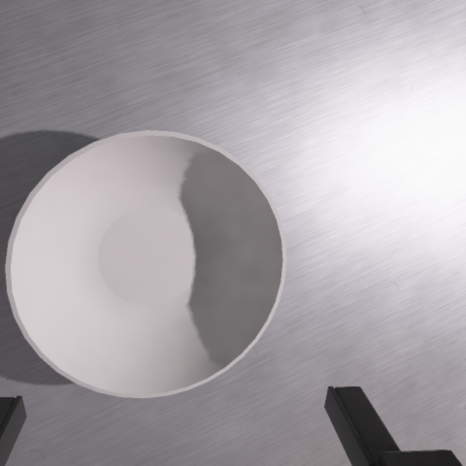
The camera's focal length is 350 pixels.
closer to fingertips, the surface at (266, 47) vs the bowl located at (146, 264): The bowl located at (146, 264)
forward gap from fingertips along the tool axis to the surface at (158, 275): 15.5 cm
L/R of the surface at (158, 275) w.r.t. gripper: Left
